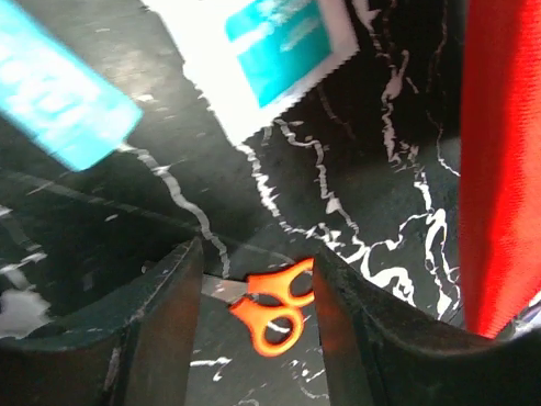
nearer to lens (the spot at (113, 320) / the spot at (418, 297)): The spot at (113, 320)
spatial distance the spot at (521, 319) to the spot at (136, 232): 42.2 cm
closer to camera (the spot at (189, 89) vs the spot at (521, 319)): The spot at (189, 89)
depth reading for the spot at (481, 188): 13.0 cm
the spot at (136, 232) camera depth: 13.5 cm
the spot at (371, 22) distance from viewpoint: 16.2 cm
3D dist the spot at (189, 89) to the spot at (371, 22): 7.9 cm
